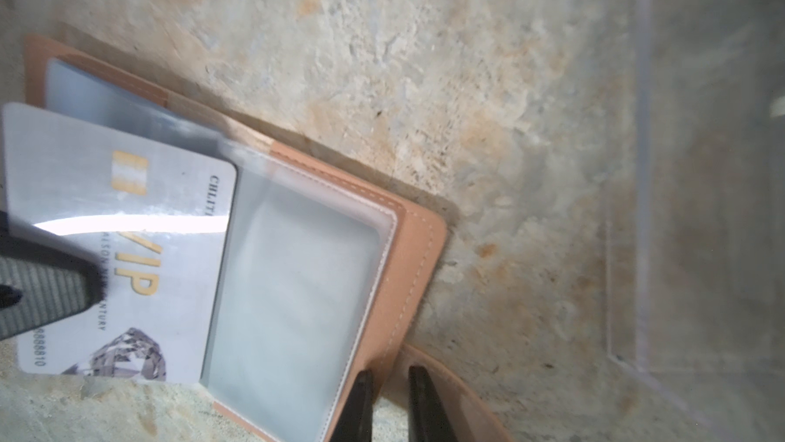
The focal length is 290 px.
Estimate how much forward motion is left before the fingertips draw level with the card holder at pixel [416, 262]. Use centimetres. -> 1 cm
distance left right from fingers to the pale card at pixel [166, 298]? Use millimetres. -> 83 mm left
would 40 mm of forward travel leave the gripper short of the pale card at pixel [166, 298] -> no
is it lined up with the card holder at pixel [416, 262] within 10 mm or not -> no
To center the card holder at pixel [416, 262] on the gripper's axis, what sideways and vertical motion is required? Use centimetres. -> 1 cm right, then 4 cm up
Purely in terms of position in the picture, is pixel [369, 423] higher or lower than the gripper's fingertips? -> lower
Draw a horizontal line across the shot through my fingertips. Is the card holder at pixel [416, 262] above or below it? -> above
